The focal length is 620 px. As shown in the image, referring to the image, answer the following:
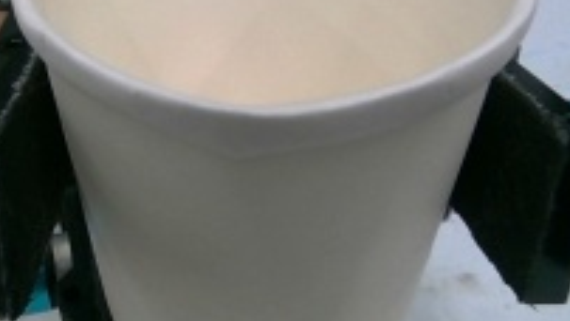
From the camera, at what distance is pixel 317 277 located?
78mm

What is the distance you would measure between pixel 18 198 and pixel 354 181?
0.042 m

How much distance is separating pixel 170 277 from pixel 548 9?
20.64 inches

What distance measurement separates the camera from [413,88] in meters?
0.063

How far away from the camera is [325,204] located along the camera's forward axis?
6.9 centimetres

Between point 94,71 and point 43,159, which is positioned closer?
point 94,71

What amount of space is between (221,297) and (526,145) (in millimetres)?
44

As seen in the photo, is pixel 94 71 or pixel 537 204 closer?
pixel 94 71

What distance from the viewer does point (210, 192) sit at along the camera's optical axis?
0.066m

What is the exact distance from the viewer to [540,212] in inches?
3.20

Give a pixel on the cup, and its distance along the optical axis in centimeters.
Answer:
(266, 130), 5.9 centimeters

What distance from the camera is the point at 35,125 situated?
0.078 metres

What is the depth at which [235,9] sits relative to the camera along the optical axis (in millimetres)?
118

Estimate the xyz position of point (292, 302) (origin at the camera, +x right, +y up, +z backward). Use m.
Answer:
(0.001, -0.018, -0.081)

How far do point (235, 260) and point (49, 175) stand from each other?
0.100ft

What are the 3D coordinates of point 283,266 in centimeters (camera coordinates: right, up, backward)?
(0.0, -1.2, -7.5)

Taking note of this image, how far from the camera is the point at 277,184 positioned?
65 mm
